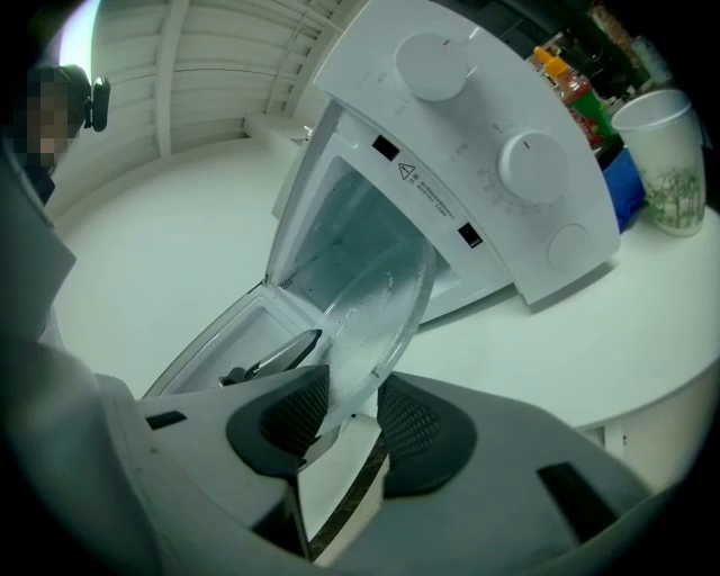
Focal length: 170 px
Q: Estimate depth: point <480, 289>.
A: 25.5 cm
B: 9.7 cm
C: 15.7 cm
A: C
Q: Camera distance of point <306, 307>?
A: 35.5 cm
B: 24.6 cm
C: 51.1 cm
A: A
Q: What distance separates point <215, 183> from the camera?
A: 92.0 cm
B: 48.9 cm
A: A
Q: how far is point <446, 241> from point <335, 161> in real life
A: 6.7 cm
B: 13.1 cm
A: B
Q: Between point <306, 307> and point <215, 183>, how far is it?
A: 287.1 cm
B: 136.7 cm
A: B
